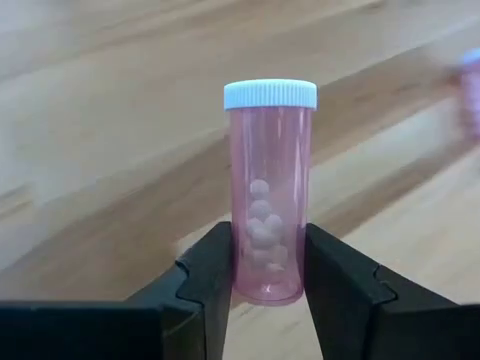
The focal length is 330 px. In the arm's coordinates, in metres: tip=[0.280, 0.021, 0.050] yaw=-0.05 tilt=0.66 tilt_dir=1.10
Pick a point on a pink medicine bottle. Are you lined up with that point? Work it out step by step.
Pink medicine bottle: pixel (269, 190)
Spot straight below the gripper: (272, 239)
Gap right in the image ≈ -0.009 m
Gap up in the image ≈ 0.012 m
Image right, in the arm's axes = (cos(yaw), sin(yaw)) = (cos(-0.05), sin(-0.05)) = (0.999, -0.050)
Image up, in the arm's axes = (-sin(yaw), cos(yaw)) = (0.050, 0.999)
Move = gap right × image right + gap up × image up = -0.009 × (0.999, -0.050) + 0.012 × (0.050, 0.999) = (-0.008, 0.012) m
New position = tip + move = (0.280, 0.021) + (-0.008, 0.012) = (0.272, 0.033) m
Length of the move = √((-0.008)² + 0.012²) = 0.014 m
Lined up (within 0.02 m)? 0.014 < 0.02, so yes
